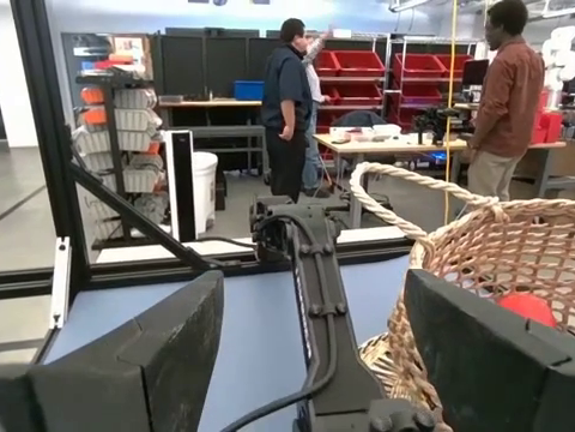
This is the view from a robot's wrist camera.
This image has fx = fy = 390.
The image puts the spot at pixel (145, 22) at a depth of 420 centimetres.
The image puts the spot at pixel (465, 337) at a depth of 8 centimetres.
The image puts the spot at pixel (201, 102) at a depth of 360 centimetres.
The image puts the spot at pixel (55, 371) at a depth of 4 centimetres.
The image puts the spot at pixel (244, 365) at a depth of 50 centimetres.
